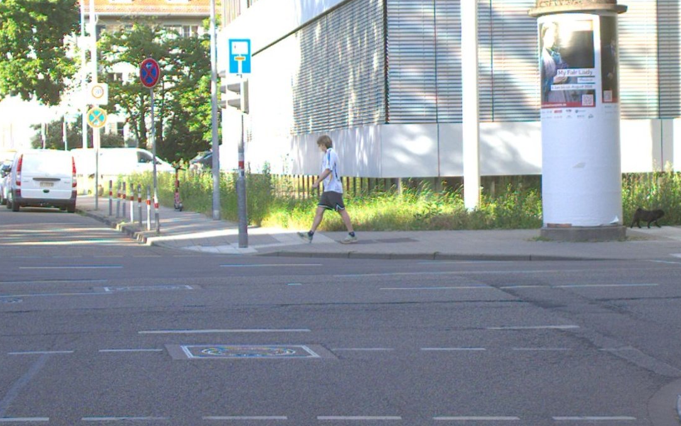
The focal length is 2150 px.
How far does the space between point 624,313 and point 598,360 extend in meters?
4.23

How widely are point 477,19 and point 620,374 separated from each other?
105 ft

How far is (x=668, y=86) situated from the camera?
4778cm

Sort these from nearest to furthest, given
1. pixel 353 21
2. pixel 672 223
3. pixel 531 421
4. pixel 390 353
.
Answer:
pixel 531 421 < pixel 390 353 < pixel 672 223 < pixel 353 21

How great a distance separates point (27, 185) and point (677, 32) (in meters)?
25.5

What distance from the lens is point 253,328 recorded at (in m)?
19.1

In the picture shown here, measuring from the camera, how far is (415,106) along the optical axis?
155 ft

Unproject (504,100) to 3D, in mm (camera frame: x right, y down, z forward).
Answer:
(3608, -2442, 47335)

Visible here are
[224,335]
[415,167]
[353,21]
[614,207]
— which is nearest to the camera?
[224,335]

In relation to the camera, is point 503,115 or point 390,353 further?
point 503,115

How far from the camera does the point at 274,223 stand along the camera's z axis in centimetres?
4505

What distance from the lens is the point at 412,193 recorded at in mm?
41067

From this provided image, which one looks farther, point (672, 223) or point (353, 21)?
point (353, 21)

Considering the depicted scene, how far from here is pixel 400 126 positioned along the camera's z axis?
4689 cm

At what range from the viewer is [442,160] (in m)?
47.1

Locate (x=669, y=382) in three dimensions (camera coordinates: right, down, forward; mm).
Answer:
(2274, 1167, 14941)

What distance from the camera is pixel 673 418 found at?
42.9ft

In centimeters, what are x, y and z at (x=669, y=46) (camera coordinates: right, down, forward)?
(728, -367, 4776)

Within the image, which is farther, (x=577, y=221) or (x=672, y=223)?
(x=672, y=223)

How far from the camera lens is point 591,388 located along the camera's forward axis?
48.1 feet

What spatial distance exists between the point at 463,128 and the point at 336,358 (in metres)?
31.1

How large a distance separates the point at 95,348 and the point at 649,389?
485 centimetres

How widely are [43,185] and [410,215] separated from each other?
78.0 ft
